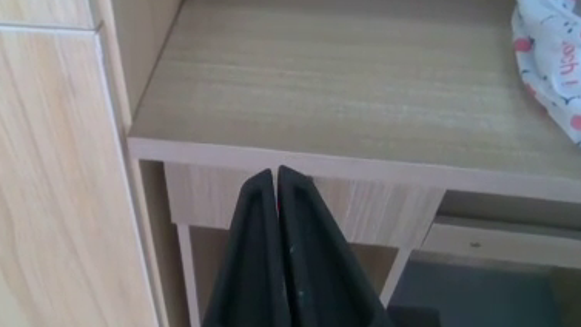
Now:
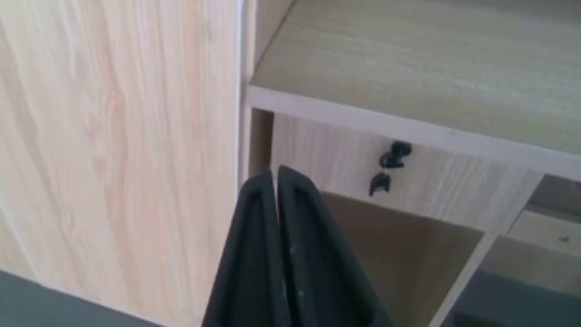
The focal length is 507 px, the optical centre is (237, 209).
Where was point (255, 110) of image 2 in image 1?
[142, 161]
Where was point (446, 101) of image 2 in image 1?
[339, 125]
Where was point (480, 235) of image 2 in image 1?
[395, 251]
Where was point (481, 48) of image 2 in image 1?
[367, 61]
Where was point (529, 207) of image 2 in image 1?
[437, 219]
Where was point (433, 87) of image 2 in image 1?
[325, 111]
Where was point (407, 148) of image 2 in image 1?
[308, 180]
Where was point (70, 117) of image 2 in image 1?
out of view
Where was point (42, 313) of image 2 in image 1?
out of view
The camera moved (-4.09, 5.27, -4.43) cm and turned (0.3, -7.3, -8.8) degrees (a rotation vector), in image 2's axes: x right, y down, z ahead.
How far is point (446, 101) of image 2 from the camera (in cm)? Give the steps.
In image 1: (339, 125)
Lens distortion: small
Corrected for the turn = (339, 125) rotated by (-0.3, 7.3, 8.8) degrees = (420, 147)
Shift in y = 147 - 101 = 46 px
Pixels from centre = 147 - 209 = -62 px
Depth = (focal length * move down - pixels from centre * move ahead) / shift = (507 * 5.27 - (-62) * (-4.43)) / 46 = (2671.89 - 274.66) / 46 = 2397.23 / 46 = 52.1 cm
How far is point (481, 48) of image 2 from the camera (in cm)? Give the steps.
In image 1: (367, 61)
Lens distortion: small
Corrected for the turn = (367, 61) rotated by (-0.3, 7.3, 8.8) degrees = (460, 85)
Shift in y = 85 - 48 = 37 px
Pixels from centre = 85 - 209 = -124 px
Depth = (focal length * move down - pixels from centre * move ahead) / shift = (507 * 5.27 - (-124) * (-4.43)) / 37 = (2671.89 - 549.32) / 37 = 2122.57 / 37 = 57.4 cm
